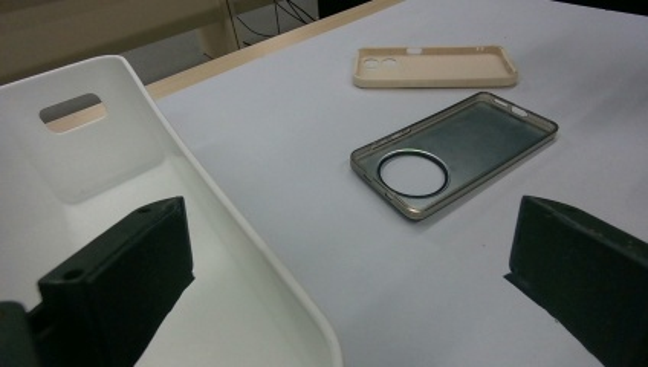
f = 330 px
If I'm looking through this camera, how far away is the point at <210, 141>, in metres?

0.318

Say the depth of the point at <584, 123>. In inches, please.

11.6

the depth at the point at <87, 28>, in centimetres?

132.0

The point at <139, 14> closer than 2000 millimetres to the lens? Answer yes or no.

yes

